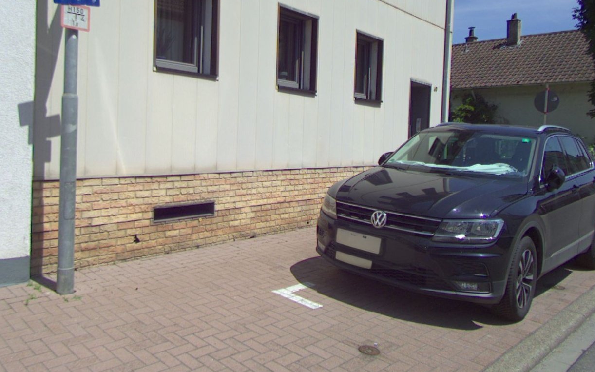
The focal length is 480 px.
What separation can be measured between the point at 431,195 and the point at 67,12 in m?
3.33

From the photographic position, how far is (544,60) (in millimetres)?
21468

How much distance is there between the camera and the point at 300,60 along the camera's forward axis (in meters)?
7.37

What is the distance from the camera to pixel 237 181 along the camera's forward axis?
6.12m

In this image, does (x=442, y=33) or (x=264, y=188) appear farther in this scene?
(x=442, y=33)

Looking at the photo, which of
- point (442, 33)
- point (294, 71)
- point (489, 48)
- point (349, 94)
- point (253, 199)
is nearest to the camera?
point (253, 199)

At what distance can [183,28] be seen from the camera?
6.01m

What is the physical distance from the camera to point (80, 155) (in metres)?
4.39

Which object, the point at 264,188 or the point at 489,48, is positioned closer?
the point at 264,188

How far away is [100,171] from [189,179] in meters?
1.16

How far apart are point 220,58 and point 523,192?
3.41 m

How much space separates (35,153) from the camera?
159 inches

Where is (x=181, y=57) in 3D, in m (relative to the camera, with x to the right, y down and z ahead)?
(-1.49, -1.59, 5.99)

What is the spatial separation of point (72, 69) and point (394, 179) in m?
3.18

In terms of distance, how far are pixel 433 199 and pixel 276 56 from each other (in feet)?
10.6

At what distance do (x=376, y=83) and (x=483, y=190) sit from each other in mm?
5015

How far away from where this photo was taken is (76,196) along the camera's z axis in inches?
173

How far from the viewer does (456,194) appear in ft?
13.9

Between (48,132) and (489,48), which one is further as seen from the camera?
(489,48)

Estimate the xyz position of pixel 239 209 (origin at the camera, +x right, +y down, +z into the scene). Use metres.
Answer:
(-0.76, 0.29, 6.21)

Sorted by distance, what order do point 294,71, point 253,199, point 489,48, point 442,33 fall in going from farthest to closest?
point 489,48, point 442,33, point 294,71, point 253,199

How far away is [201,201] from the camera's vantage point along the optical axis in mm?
5662

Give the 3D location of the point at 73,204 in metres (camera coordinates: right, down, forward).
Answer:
(-2.12, 0.18, 4.39)
